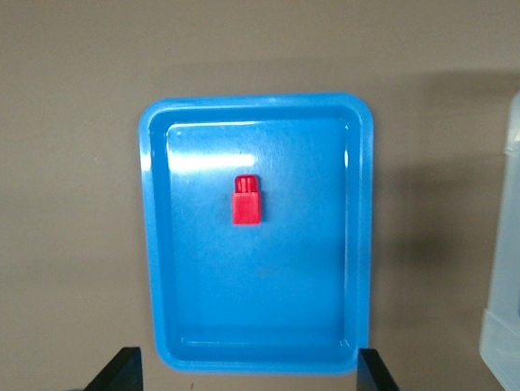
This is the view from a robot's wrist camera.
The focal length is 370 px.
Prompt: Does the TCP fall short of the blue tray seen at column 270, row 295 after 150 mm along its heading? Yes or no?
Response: yes

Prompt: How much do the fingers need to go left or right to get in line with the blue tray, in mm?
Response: right: 8

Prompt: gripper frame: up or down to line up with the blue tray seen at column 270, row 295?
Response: down

